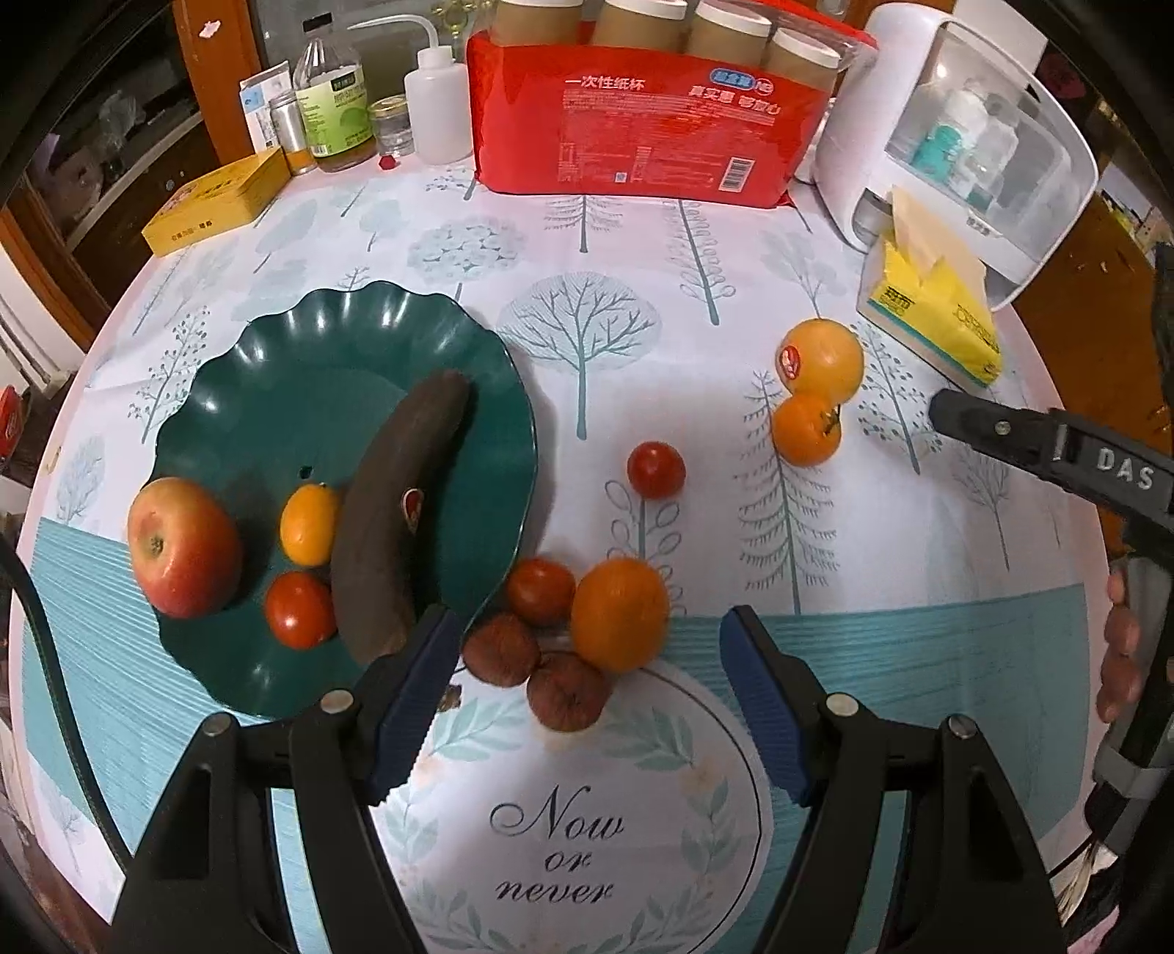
Q: If the small orange fruit @ (x=308, y=525) were pushed a little toward the left edge of the frame, would it get farther from the centre?
A: Yes
Q: Asked which side of the lone tomato @ (x=656, y=470) the blackened banana is on, which answer would be a lie, right or left?
A: Right
Q: To spot the blackened banana near the end of an edge-to-edge sweep of the photo, should the sweep begin at the left or right edge?
A: Right
